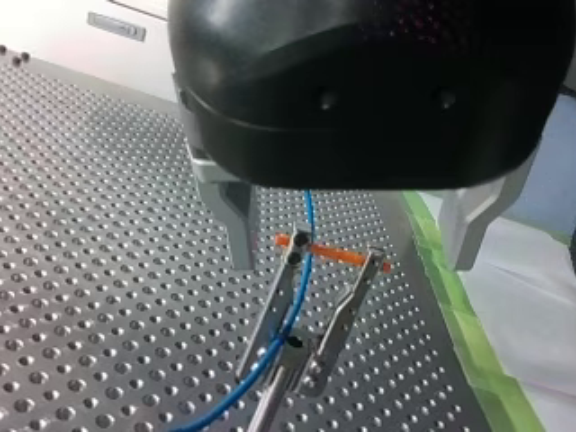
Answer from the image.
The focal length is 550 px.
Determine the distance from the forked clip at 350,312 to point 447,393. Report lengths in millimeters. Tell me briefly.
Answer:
Around 257 millimeters.
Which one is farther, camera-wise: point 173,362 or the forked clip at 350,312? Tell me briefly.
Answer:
Point 173,362, I'd say.
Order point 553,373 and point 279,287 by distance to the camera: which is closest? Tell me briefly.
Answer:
Point 279,287.
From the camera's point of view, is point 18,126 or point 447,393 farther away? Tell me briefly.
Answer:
Point 18,126, it's more distant.
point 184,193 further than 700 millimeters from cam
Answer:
No
